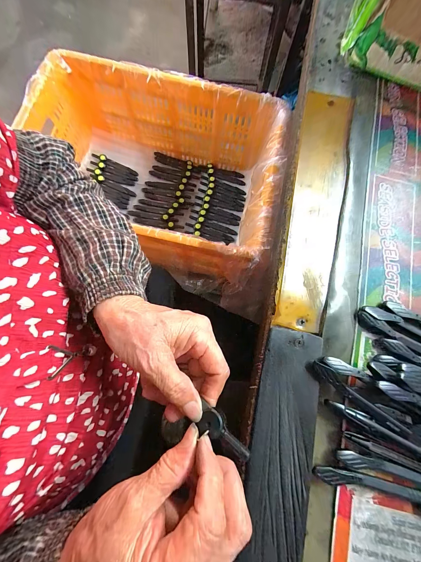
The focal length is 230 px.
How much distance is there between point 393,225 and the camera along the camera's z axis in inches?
9.70

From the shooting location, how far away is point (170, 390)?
169 mm

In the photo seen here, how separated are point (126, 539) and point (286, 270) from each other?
0.220 m

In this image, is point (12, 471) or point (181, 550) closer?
point (181, 550)

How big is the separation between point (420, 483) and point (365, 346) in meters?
0.110

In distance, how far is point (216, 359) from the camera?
182 mm

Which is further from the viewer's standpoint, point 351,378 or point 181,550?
point 351,378

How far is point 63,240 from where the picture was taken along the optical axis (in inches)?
8.23

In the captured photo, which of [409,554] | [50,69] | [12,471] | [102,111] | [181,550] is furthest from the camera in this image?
[102,111]

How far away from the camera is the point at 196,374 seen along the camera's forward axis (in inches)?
7.79

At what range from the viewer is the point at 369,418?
186mm

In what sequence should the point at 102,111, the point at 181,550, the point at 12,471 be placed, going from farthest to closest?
the point at 102,111 → the point at 12,471 → the point at 181,550

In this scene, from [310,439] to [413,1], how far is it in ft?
1.371

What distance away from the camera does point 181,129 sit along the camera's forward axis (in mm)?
571

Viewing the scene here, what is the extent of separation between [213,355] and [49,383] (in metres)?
0.136

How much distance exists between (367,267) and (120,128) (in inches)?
26.40

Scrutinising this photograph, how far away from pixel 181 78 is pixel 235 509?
648mm

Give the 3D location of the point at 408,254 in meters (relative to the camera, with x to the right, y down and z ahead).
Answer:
(0.209, -0.028, 0.239)

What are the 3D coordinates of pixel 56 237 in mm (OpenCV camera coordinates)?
(-145, -41, 215)

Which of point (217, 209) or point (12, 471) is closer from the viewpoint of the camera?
point (12, 471)

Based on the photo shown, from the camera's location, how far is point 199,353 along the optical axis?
0.593 ft

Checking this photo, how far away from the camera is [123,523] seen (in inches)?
5.32

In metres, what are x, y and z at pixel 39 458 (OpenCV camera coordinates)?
(-0.137, 0.142, 0.181)
